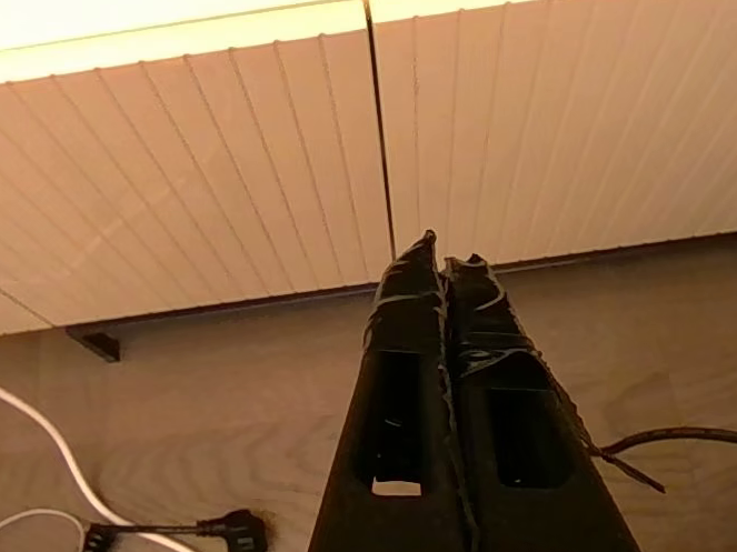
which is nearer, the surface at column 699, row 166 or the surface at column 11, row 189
The surface at column 11, row 189
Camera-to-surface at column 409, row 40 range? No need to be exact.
Approx. 351 mm
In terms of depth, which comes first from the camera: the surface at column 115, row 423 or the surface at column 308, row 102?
The surface at column 308, row 102
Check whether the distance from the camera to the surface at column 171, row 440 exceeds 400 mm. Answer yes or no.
Yes
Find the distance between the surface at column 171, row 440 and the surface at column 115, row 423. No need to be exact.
Approx. 76 mm
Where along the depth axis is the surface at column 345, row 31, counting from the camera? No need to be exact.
Approx. 340 mm
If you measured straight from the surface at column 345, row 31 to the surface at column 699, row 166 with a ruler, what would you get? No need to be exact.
Approx. 286 mm
